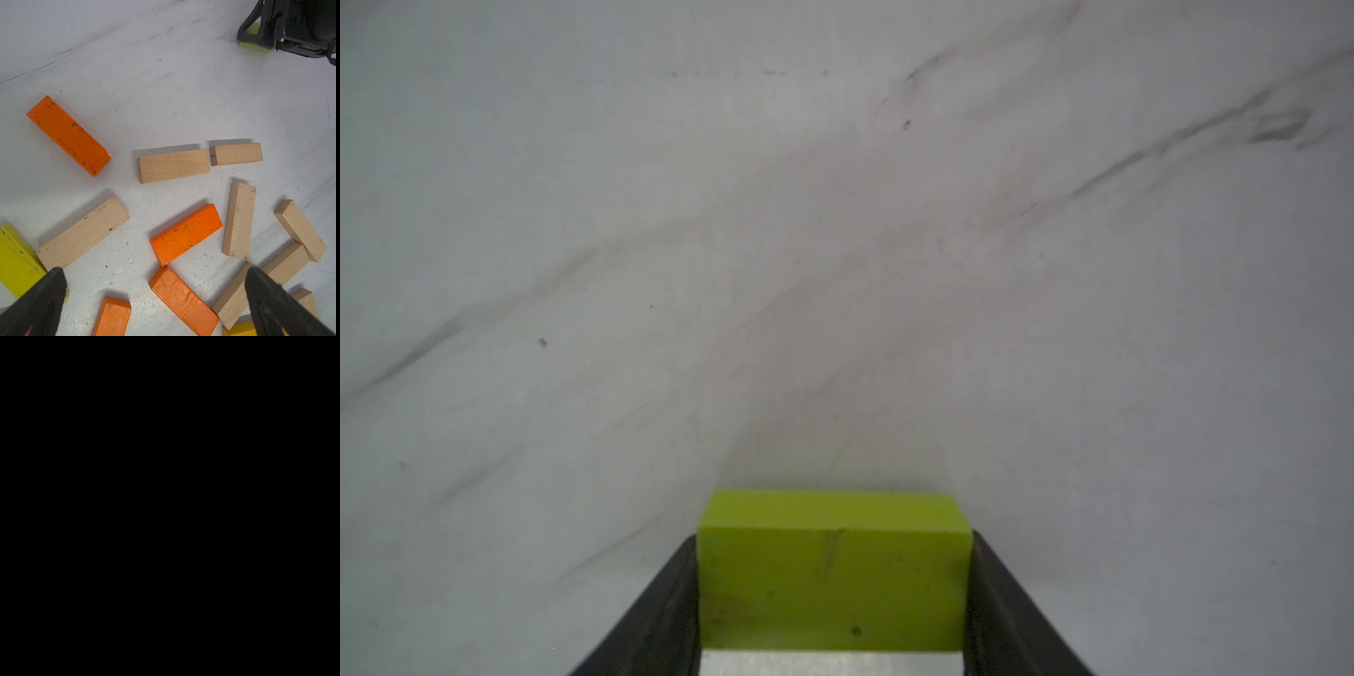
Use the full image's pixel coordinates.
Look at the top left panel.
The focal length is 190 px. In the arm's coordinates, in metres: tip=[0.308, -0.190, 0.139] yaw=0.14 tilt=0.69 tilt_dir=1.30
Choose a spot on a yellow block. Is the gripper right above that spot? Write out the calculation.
Yellow block: at (10, 261)
Spot straight below the gripper: (115, 234)
Offset right in the picture ≈ -0.096 m
Offset up in the picture ≈ -0.016 m
Picture right, in the arm's axes = (cos(yaw), sin(yaw)) = (cos(0.14), sin(0.14)) = (0.990, 0.140)
Picture up, in the arm's axes = (-sin(yaw), cos(yaw)) = (-0.140, 0.990)
Move = offset right × picture right + offset up × picture up = -0.096 × (0.990, 0.140) + (-0.016) × (-0.140, 0.990) = (-0.093, -0.029) m
Target = tip + move = (0.308, -0.190) + (-0.093, -0.029) = (0.215, -0.219) m
Length of the move = √((-0.093)² + (-0.029)²) = 0.097 m
Lined up (within 0.02 m)? 0.097 ≥ 0.02, so no
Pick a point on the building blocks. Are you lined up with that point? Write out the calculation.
Building blocks: at (184, 232)
Spot straight below the gripper: (115, 234)
Offset right in the picture ≈ 0.078 m
Offset up in the picture ≈ -0.001 m
Picture right, in the arm's axes = (cos(yaw), sin(yaw)) = (cos(0.14), sin(0.14)) = (0.990, 0.140)
Picture up, in the arm's axes = (-sin(yaw), cos(yaw)) = (-0.140, 0.990)
Move = offset right × picture right + offset up × picture up = 0.078 × (0.990, 0.140) + (-0.001) × (-0.140, 0.990) = (0.077, 0.010) m
Target = tip + move = (0.308, -0.190) + (0.077, 0.010) = (0.385, -0.180) m
Length of the move = √(0.077² + 0.010²) = 0.078 m
Lined up (within 0.02 m)? 0.078 ≥ 0.02, so no
